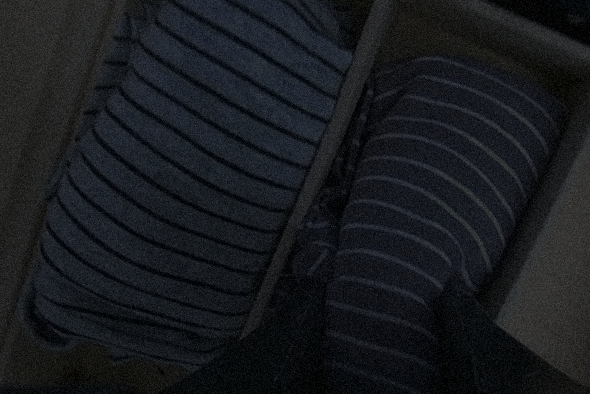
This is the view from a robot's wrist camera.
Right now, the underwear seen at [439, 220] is 2.9cm from the gripper tips.
